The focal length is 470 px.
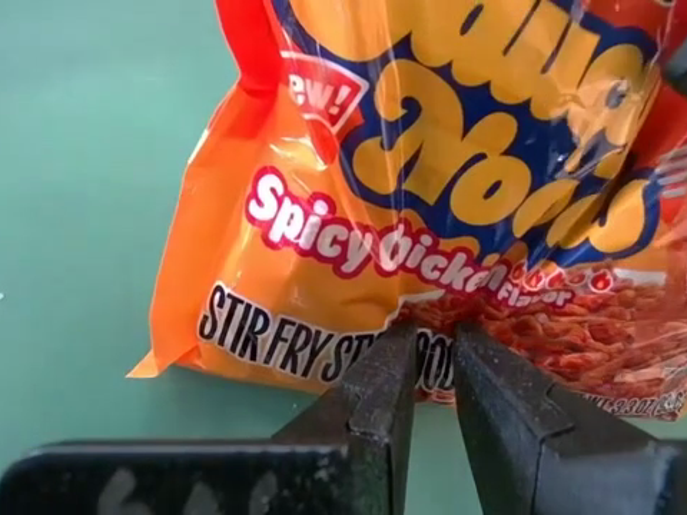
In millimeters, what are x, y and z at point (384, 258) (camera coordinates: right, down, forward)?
(8, 0, 89)

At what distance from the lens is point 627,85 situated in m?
0.077

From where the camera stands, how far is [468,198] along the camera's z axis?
85 millimetres

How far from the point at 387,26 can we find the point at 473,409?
6.8 centimetres

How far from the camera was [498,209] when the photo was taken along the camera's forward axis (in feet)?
0.281

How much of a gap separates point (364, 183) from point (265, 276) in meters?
0.027

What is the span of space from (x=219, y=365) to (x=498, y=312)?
60 mm

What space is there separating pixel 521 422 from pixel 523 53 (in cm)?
5.9

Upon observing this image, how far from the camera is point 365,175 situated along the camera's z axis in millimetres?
83

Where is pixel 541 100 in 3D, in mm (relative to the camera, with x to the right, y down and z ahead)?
(35, -27, 78)

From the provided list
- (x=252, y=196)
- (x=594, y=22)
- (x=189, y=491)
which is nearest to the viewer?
(x=189, y=491)

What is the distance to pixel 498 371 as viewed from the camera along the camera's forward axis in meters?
0.076

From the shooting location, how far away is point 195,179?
0.099 metres

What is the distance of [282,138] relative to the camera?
3.48 inches

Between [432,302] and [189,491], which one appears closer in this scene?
[189,491]

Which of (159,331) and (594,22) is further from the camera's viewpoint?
(159,331)

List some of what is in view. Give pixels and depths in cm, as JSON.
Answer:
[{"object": "red-orange Maruchan noodle packet", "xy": [471, 170], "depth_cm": 8.3}]

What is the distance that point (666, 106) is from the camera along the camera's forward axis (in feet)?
0.270
